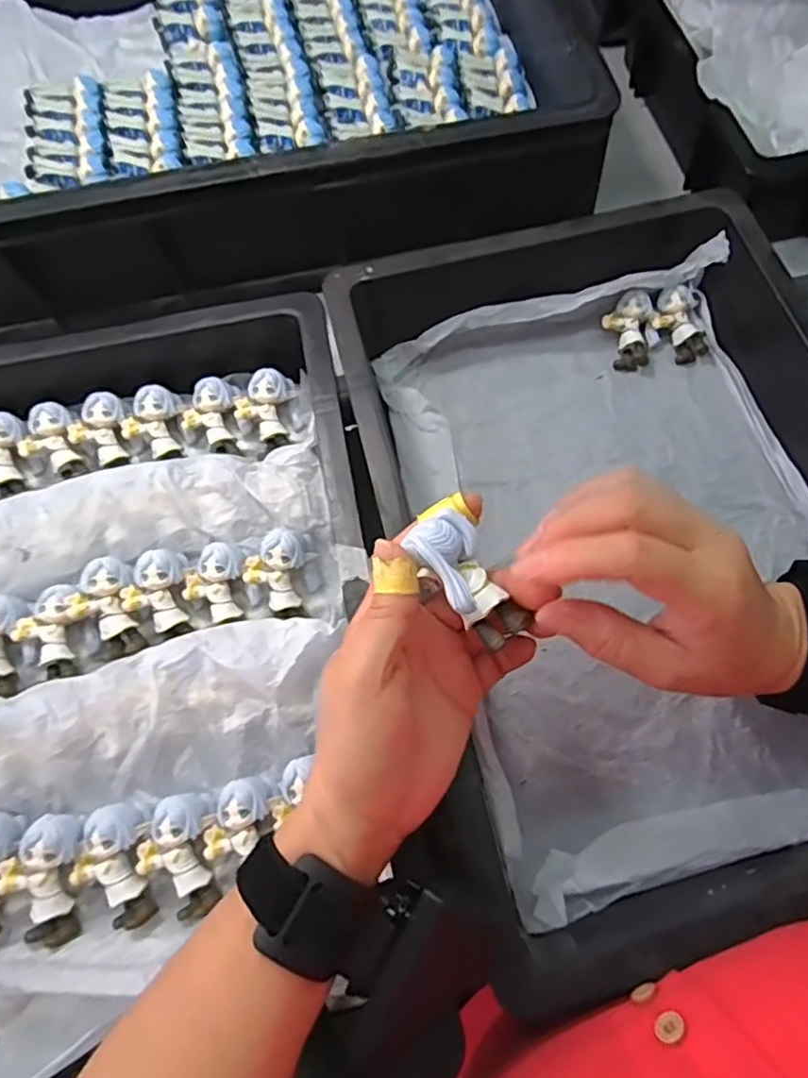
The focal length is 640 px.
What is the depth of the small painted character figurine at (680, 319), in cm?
51.5
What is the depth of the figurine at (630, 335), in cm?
51.6
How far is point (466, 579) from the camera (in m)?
0.253
